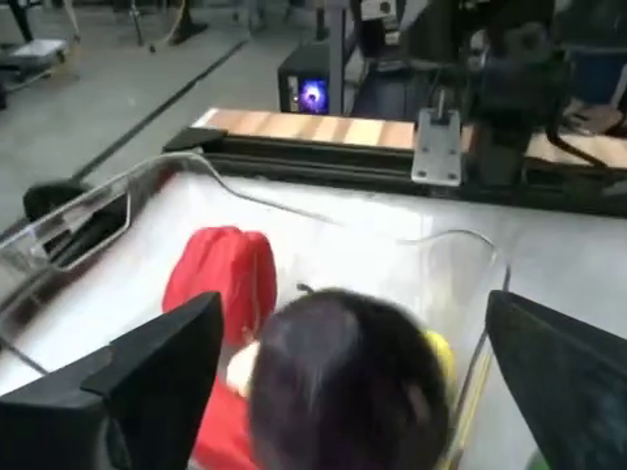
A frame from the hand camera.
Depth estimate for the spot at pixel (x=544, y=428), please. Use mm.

84 mm

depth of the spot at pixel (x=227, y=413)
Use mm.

221 mm

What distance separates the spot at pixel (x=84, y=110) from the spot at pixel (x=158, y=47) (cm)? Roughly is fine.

125 cm

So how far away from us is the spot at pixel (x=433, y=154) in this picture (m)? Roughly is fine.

0.45 m

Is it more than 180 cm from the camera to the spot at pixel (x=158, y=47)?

yes

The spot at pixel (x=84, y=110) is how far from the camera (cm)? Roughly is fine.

266 cm

